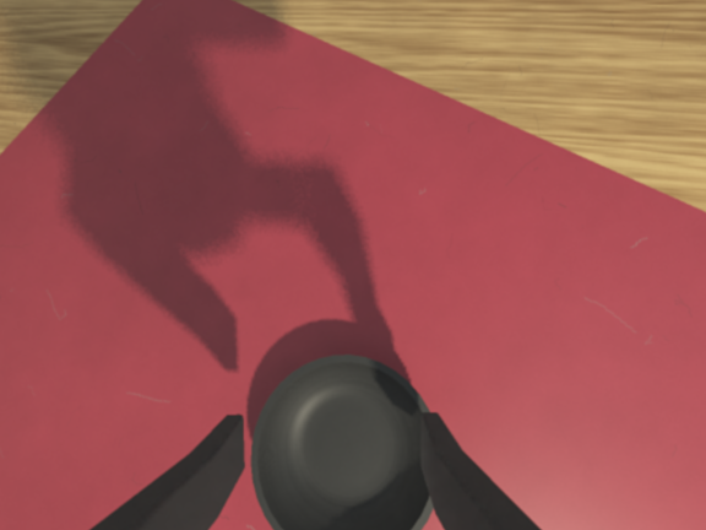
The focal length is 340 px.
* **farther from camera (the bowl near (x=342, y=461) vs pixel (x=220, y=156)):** pixel (x=220, y=156)
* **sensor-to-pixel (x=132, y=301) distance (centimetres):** 19.1
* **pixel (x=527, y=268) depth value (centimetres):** 16.4
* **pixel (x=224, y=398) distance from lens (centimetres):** 16.8
